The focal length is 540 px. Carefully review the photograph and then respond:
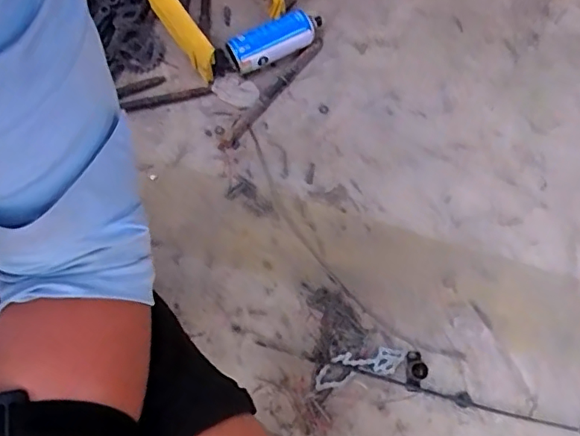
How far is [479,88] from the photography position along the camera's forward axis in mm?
1046

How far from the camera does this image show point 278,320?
90.7 cm

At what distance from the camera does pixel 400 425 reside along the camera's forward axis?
859mm

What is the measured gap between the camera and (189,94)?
40.07 inches

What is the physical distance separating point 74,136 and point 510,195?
852 mm

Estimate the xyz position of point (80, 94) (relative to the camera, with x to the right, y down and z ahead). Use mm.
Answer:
(-114, -67, 296)

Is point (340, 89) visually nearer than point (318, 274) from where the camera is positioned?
No

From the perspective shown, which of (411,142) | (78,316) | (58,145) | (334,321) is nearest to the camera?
(58,145)

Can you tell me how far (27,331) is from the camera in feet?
1.04

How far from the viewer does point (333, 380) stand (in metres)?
0.87

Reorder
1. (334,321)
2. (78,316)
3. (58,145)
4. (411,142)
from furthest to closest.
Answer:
(411,142), (334,321), (78,316), (58,145)

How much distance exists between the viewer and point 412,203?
96.5cm

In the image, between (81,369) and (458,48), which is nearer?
(81,369)

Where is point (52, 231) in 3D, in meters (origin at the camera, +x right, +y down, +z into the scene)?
(-0.133, 0.008, 0.303)

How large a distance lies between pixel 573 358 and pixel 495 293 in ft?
0.53

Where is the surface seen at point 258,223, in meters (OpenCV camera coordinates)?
(-0.055, 0.010, 0.944)

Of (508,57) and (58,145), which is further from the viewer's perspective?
(508,57)

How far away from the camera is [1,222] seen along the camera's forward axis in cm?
29.4

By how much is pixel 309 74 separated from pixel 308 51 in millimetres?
46

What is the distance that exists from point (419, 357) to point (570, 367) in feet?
0.82

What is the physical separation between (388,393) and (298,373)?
14.8 cm

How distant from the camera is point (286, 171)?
985 millimetres

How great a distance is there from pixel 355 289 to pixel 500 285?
251 millimetres
